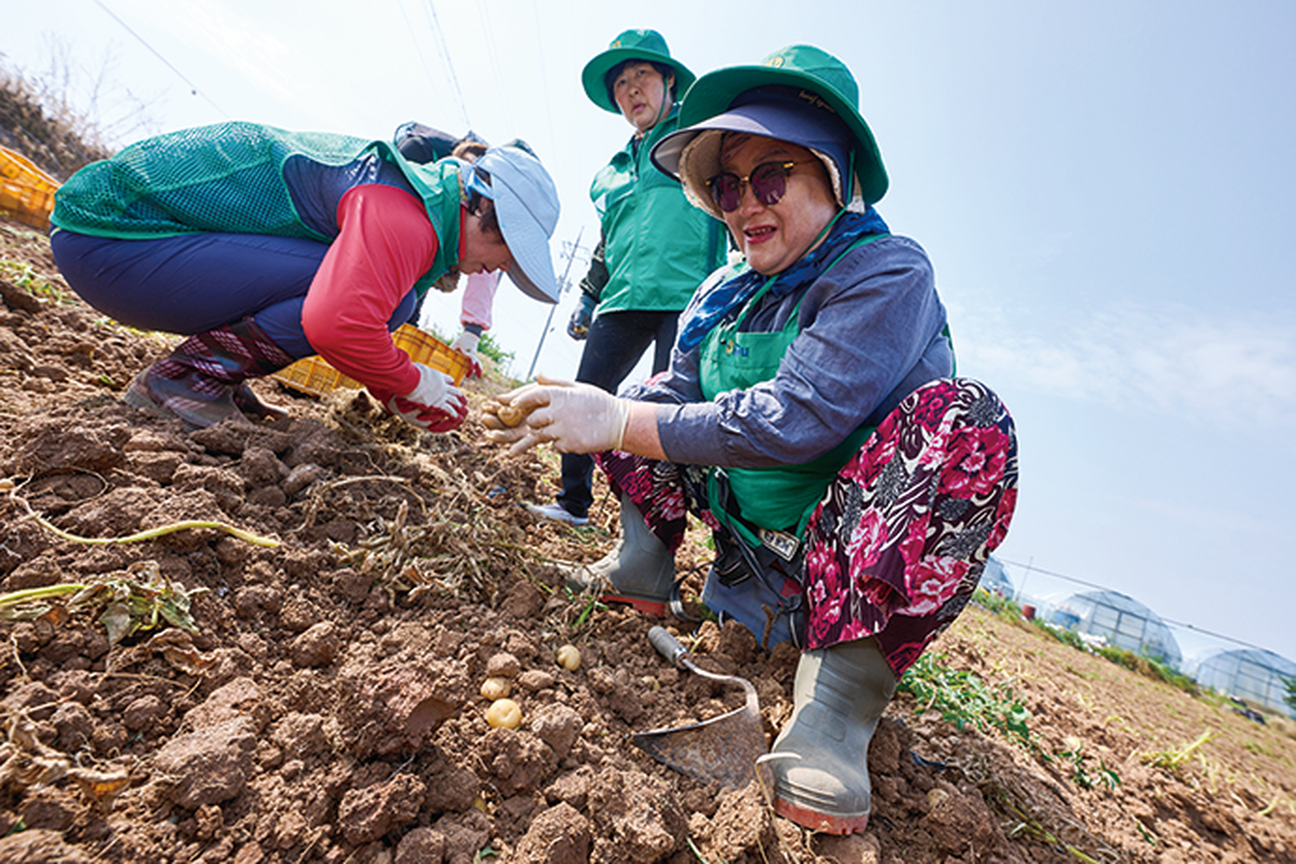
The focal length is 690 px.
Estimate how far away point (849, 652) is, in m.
0.83
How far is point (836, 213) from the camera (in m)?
0.96
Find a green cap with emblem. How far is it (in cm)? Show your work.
Location: (806, 87)
Opposite edges: (688, 92), (863, 119)
Apparent size = √((863 − 688)² + (119 − 92)²) = 177 px
True size ≈ 23.6 cm
Depth = focal length × true size ÷ apparent size = 690 × 23.6 ÷ 177 = 92.0 cm
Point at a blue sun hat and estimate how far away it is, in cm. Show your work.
Location: (782, 115)
Opposite edges: (663, 138), (866, 124)
Apparent size = √((866 − 663)² + (138 − 124)²) = 203 px
True size ≈ 27.4 cm
Depth = focal length × true size ÷ apparent size = 690 × 27.4 ÷ 203 = 93.1 cm
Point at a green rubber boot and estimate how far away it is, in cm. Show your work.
Location: (831, 737)
Opposite edges: (812, 829), (853, 641)
Apparent size = √((853 − 812)² + (829 − 641)²) = 192 px
True size ≈ 22.6 cm
Depth = focal length × true size ÷ apparent size = 690 × 22.6 ÷ 192 = 81.2 cm
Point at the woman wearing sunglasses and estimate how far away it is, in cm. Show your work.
Location: (802, 423)
Opposite edges: (769, 57), (842, 829)
Apparent size = √((842 − 769)² + (829 − 57)²) = 775 px
True size ≈ 101.3 cm
Depth = focal length × true size ÷ apparent size = 690 × 101.3 ÷ 775 = 90.2 cm
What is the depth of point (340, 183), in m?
1.12
